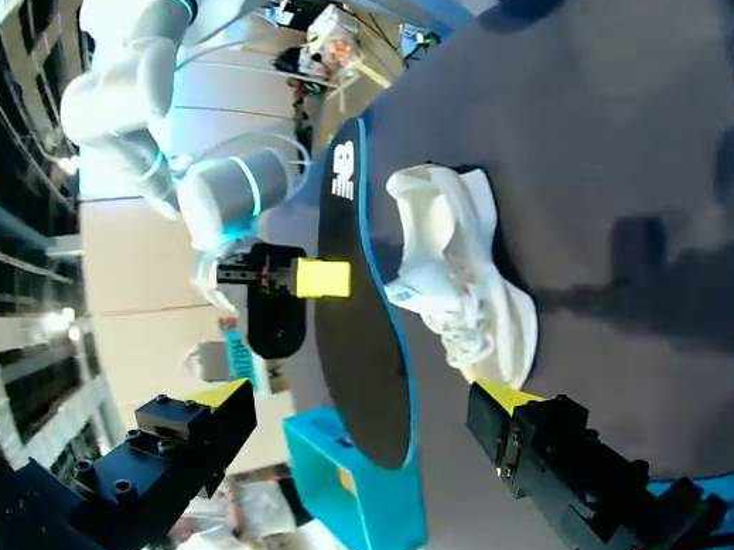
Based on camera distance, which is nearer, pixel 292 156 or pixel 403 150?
pixel 403 150

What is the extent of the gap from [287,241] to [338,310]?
732mm

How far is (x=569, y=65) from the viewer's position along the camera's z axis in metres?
0.220

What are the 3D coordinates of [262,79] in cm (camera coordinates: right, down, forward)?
(-96.4, -180.6, 221.9)

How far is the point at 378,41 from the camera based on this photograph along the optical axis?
159.6cm

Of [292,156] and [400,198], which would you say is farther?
[292,156]

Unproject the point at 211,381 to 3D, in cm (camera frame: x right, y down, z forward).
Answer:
(-97.0, 66.7, 160.8)

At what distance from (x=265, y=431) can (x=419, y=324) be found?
2.430 metres

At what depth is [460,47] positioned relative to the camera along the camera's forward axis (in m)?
0.336

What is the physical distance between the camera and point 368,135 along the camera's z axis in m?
0.536

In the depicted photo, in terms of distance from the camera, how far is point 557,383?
279 mm

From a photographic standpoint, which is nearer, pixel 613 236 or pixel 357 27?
pixel 613 236

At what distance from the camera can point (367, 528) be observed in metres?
0.391

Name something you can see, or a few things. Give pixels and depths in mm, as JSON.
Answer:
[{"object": "insole", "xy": [362, 351], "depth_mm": 186}]

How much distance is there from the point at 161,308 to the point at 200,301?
0.306m

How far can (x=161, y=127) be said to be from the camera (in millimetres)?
1350

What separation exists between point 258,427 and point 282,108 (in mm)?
2879

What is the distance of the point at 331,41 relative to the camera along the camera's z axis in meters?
1.676
